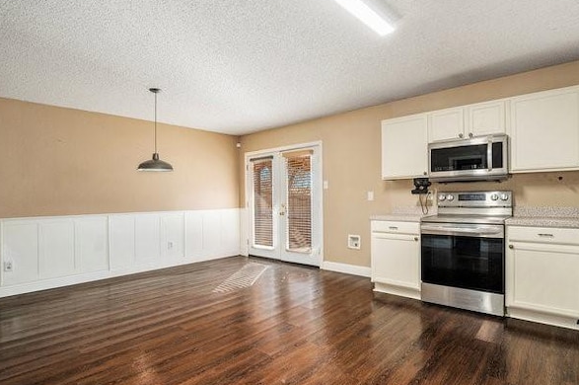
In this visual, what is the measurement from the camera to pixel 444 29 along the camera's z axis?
2602mm

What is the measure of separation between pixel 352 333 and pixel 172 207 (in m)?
4.03

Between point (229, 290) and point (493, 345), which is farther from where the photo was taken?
point (229, 290)

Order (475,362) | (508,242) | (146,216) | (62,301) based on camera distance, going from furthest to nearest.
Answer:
(146,216)
(62,301)
(508,242)
(475,362)

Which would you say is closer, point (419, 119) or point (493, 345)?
point (493, 345)

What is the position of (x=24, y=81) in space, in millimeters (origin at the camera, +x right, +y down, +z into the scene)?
(-2910, -1216, 3553)

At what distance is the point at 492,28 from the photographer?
259cm

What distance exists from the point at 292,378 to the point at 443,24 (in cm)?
282

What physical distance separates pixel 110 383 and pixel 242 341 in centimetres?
96

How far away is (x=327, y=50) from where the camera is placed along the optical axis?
9.70 ft

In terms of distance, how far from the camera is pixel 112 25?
8.07 feet

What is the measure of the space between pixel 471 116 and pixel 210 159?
447 centimetres

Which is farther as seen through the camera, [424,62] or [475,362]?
[424,62]

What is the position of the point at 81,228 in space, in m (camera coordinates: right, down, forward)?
(-2.99, 0.52, 4.64)

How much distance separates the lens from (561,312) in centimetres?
278

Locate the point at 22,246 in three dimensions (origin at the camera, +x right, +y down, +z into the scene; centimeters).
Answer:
(-344, 69, 414)

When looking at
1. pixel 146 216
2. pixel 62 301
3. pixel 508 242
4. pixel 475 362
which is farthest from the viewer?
pixel 146 216

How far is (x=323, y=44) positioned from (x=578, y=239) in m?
2.72

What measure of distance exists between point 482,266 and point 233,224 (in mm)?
4593

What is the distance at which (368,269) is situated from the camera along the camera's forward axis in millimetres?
4687

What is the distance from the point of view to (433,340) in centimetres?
264

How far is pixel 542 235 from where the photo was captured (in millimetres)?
2874

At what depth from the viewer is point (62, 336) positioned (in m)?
2.83
